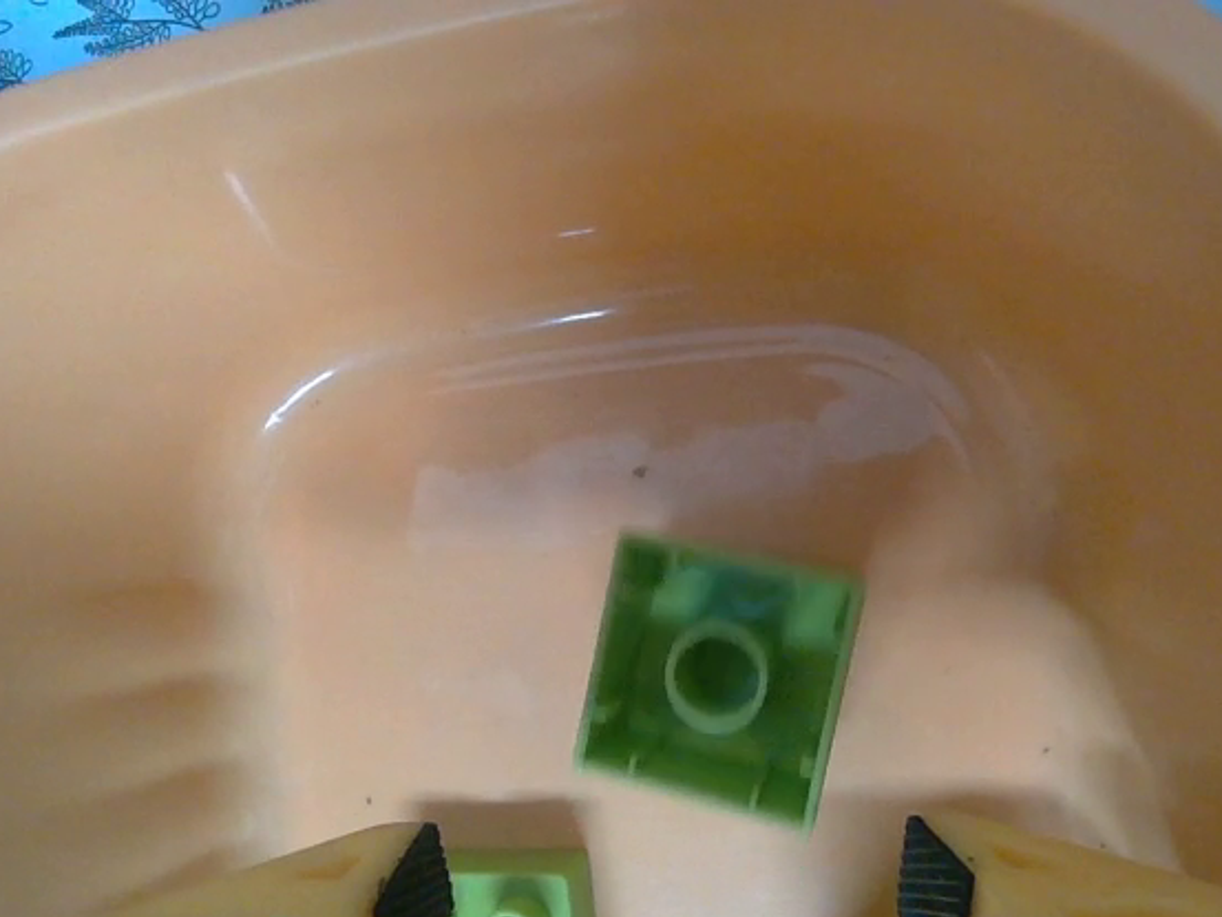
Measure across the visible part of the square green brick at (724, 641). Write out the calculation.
Actual span ~ 3.3 cm
Edges: (693, 794), (742, 558)
Apparent span = sqrt((742 - 693)**2 + (794 - 558)**2) = 241 px
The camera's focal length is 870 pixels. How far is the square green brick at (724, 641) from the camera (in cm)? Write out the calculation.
Depth = focal length * actual span / apparent span = 870 * 3.3 / 241 = 11.9 cm
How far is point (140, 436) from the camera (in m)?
0.127
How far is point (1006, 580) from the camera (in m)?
0.121
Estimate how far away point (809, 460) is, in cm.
12.8
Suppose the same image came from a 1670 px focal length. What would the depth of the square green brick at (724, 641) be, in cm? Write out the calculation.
Depth = focal length * actual span / apparent span = 1670 * 3.3 / 241 = 22.9 cm
